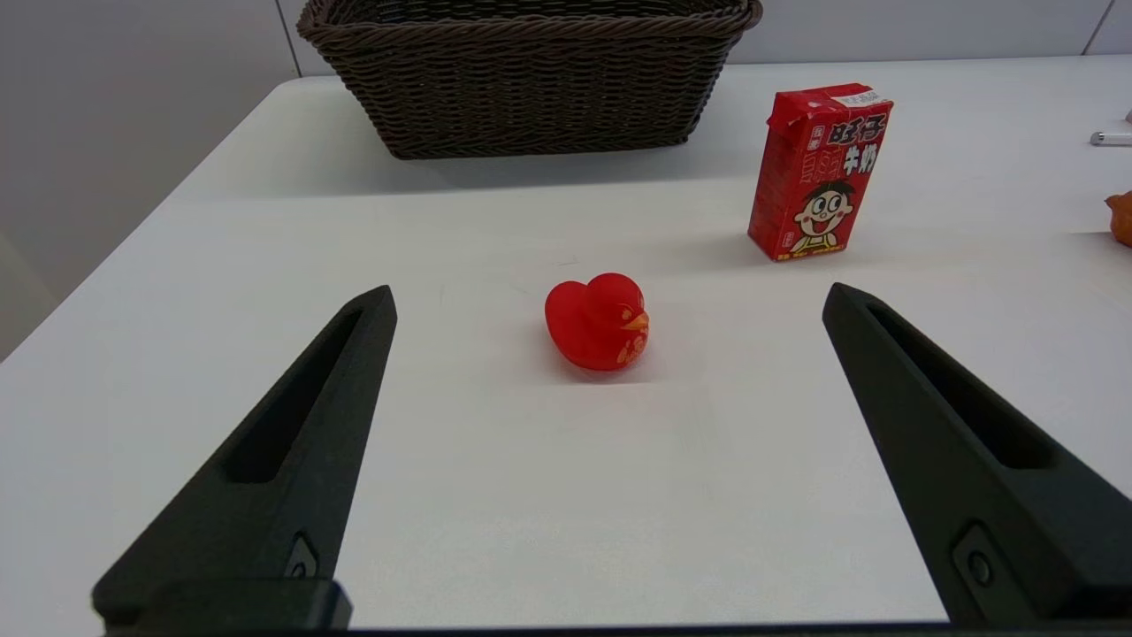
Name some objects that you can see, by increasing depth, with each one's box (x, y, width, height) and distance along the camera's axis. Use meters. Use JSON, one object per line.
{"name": "red heart-shaped object", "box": [545, 272, 104, 99], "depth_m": 0.242}
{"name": "red milk carton", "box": [748, 83, 145, 178], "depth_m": 0.279}
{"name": "brown wicker basket", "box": [297, 0, 464, 158], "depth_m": 0.365}

